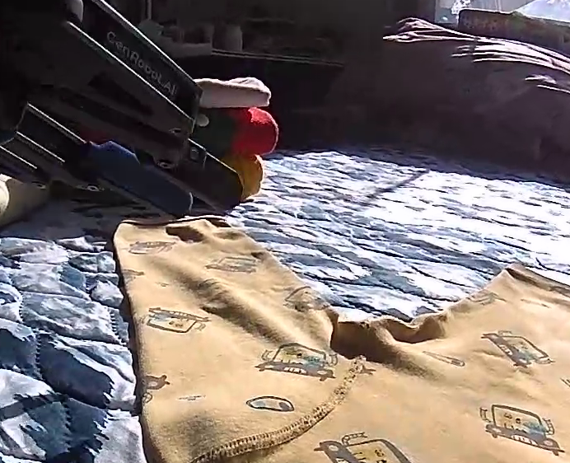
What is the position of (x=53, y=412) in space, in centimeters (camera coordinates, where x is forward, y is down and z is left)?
(21.5, 6.7, 8.8)

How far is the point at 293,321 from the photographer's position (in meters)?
0.306

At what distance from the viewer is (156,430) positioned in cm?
19.7

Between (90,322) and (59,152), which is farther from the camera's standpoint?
(90,322)

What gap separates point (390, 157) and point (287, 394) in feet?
3.111

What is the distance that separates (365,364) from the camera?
26.5 centimetres

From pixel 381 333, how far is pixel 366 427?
0.066 m

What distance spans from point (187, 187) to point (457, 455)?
14.5cm

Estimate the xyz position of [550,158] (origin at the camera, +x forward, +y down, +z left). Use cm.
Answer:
(124.7, -18.1, -57.5)

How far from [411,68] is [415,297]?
1.118 m

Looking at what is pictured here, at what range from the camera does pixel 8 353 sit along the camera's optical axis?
0.254m

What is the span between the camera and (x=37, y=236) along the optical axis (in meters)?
0.441

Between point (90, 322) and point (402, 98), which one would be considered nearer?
point (90, 322)

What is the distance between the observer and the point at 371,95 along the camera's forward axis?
1426 mm

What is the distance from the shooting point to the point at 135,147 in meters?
0.227

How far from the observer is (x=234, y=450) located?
195 mm

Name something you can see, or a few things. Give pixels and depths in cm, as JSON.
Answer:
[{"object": "trousers", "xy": [501, 409], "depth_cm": 23.8}]

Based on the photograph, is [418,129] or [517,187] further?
[418,129]
